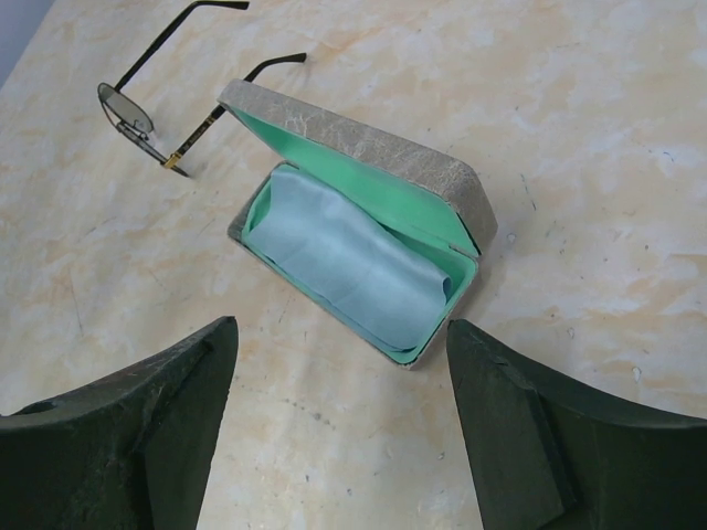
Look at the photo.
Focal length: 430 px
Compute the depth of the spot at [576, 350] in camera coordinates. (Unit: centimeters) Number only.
19.6
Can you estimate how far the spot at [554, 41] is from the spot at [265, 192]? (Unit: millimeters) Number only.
204
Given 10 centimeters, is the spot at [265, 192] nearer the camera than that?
No
